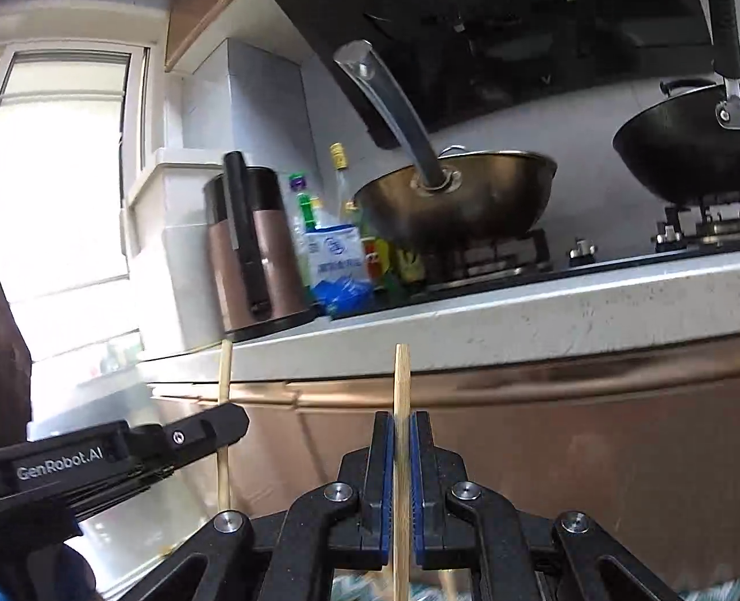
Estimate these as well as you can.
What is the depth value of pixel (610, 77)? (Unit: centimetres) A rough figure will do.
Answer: 52 cm
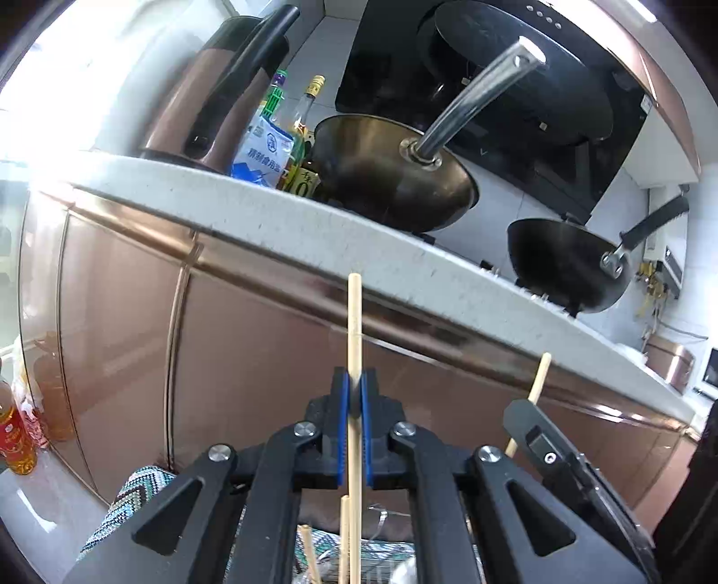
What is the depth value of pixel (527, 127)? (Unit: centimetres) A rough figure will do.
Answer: 54 cm
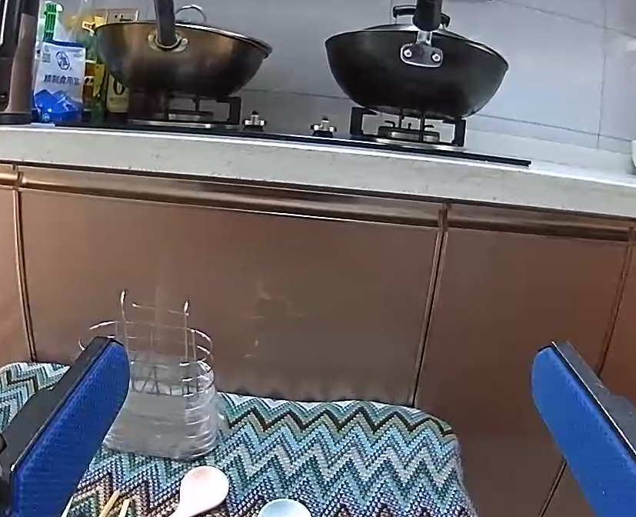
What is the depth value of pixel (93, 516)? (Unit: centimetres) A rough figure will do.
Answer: 37 cm
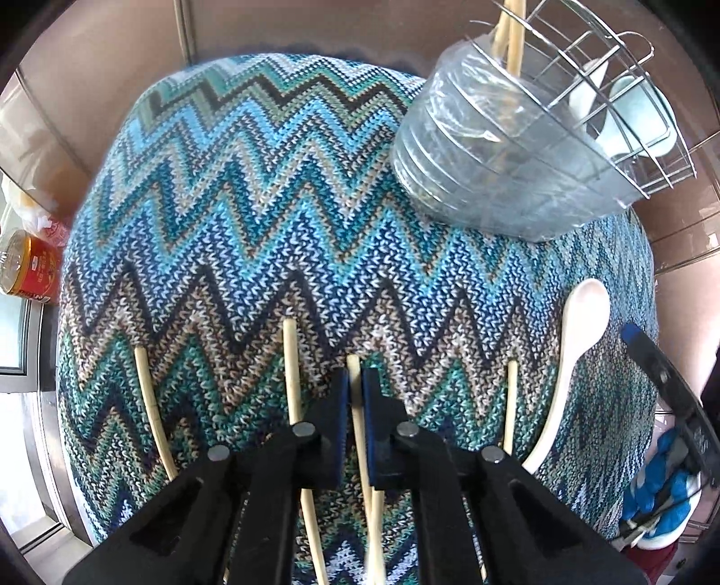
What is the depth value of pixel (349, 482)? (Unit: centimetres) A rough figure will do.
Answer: 11 cm
